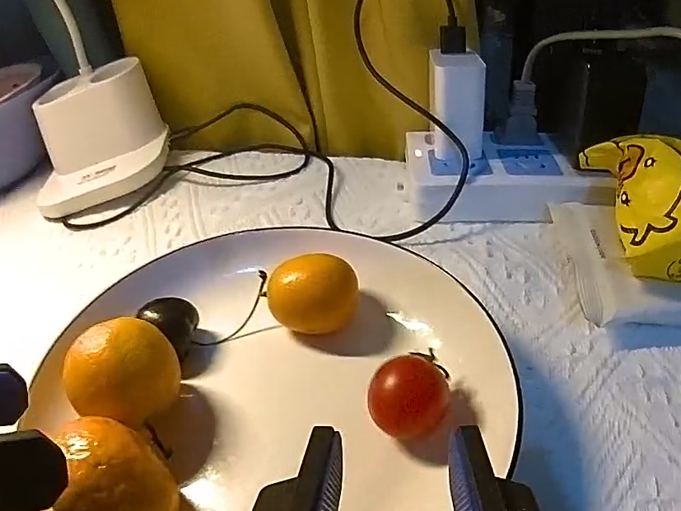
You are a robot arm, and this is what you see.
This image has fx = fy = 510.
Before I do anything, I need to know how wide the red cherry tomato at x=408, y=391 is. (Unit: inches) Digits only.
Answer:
1.0
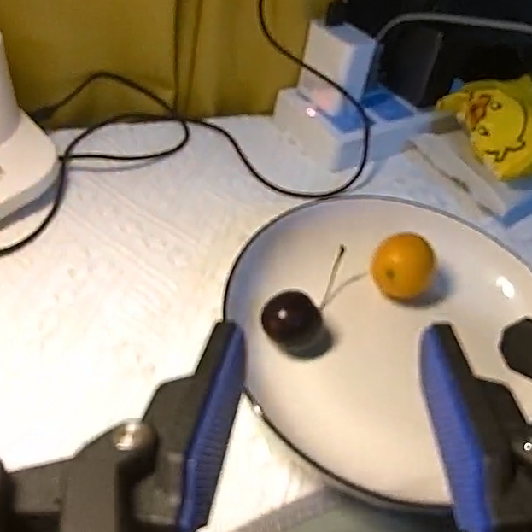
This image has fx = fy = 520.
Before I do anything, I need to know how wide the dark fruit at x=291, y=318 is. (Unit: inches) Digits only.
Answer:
1.2
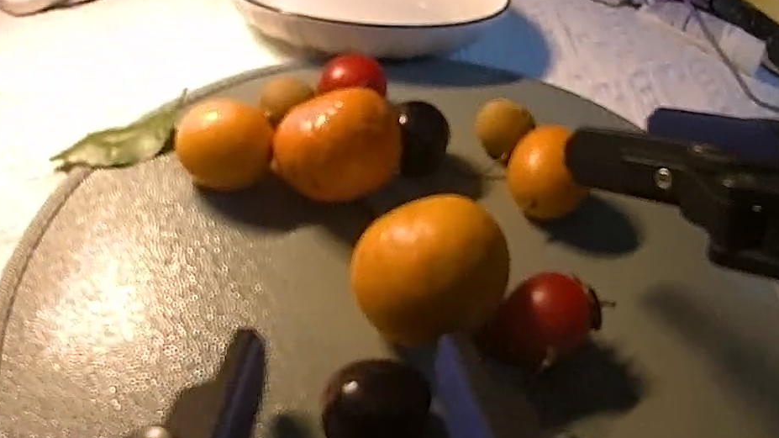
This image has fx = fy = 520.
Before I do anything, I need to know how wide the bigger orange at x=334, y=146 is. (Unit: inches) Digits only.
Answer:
1.6
